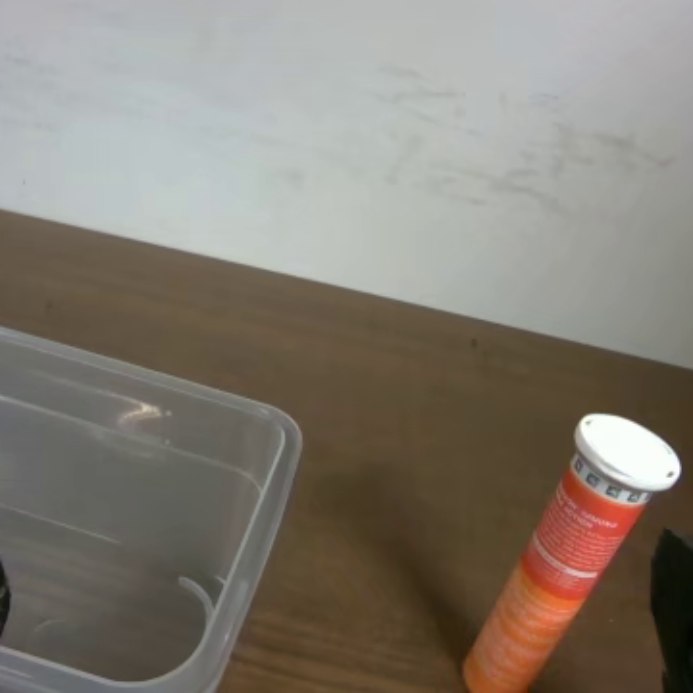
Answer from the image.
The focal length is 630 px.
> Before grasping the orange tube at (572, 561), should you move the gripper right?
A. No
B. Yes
B. Yes
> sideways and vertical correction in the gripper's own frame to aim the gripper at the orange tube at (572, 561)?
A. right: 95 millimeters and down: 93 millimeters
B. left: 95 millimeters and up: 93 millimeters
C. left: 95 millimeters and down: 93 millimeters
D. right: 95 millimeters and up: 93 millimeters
A. right: 95 millimeters and down: 93 millimeters
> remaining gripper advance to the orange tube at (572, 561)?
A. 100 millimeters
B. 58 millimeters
A. 100 millimeters
